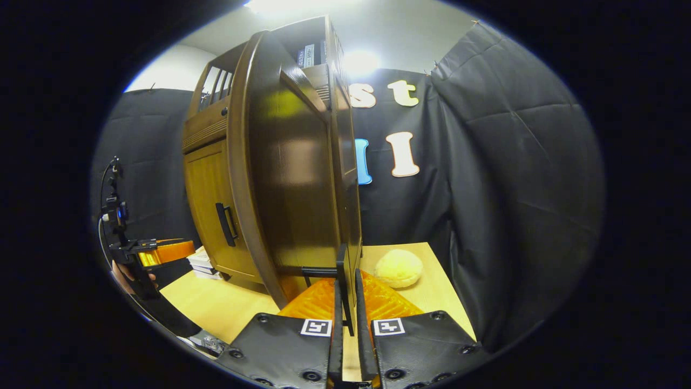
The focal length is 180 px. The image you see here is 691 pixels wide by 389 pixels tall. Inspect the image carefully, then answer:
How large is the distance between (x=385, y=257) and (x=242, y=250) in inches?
19.51

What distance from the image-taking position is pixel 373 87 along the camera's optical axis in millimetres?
1004

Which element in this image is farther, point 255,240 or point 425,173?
point 425,173

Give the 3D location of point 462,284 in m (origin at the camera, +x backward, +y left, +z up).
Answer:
(-0.712, -0.671, -0.564)

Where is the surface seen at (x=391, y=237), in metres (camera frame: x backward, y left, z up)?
(-1.162, -0.318, -0.309)

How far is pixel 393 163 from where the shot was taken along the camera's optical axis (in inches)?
42.12

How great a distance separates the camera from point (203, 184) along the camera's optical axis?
41.1cm

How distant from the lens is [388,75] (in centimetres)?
98.5

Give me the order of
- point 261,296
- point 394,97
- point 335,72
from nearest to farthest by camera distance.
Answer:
1. point 335,72
2. point 261,296
3. point 394,97

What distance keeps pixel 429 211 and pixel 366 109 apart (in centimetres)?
89.2

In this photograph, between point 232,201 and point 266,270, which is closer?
point 266,270

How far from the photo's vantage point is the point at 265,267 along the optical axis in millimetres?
80

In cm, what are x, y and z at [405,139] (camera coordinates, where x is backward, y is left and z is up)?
(-103.6, -38.7, 44.1)

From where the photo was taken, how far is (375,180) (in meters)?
1.094

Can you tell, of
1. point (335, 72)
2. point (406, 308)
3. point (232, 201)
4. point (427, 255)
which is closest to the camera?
point (406, 308)

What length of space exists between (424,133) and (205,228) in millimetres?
1335

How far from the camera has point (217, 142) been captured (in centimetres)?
37.4

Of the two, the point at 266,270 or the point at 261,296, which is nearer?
the point at 266,270

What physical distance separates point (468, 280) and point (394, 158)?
96.6cm

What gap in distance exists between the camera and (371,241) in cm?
117.0

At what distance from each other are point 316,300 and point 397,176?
3.536ft

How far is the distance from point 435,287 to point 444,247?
1.893 ft

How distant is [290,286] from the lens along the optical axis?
9.5cm
